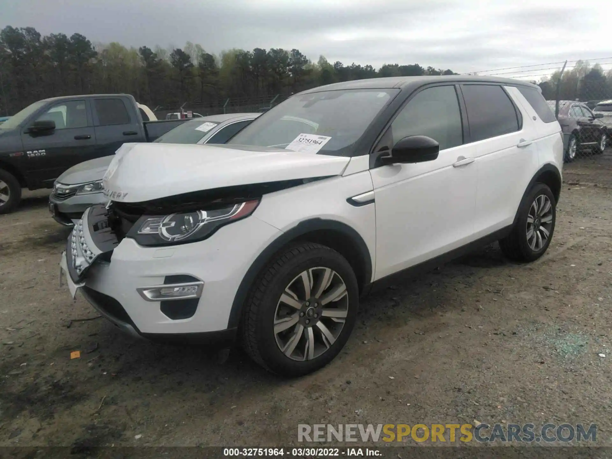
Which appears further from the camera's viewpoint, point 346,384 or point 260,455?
point 346,384

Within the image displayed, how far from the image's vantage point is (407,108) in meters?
3.18

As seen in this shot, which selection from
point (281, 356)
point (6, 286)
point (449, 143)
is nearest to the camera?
point (281, 356)

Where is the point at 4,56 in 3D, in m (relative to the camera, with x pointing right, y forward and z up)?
(-23.97, 37.00, 13.74)

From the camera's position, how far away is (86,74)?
42.0 meters

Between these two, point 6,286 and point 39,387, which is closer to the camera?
point 39,387

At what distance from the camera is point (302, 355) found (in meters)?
2.67

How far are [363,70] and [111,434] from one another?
23763 mm

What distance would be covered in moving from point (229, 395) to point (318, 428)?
0.58 m

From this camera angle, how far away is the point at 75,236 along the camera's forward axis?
2957 millimetres

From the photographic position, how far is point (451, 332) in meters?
3.24

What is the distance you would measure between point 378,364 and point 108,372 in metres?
1.68

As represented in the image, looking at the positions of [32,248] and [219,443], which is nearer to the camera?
[219,443]

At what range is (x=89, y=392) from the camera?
2.69 metres

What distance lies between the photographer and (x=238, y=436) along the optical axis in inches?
89.7

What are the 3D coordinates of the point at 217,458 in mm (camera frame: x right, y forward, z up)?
(-409, 2146, -1058)

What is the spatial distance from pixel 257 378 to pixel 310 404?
1.37 ft

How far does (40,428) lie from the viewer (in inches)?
94.0

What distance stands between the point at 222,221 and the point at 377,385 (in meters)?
1.29

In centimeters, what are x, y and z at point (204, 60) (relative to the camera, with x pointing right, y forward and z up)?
(-1128, 5147, 1873)

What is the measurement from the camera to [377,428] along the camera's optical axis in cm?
231

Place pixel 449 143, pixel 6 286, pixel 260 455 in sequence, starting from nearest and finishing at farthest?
pixel 260 455 → pixel 449 143 → pixel 6 286

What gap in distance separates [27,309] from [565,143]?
40.6 ft
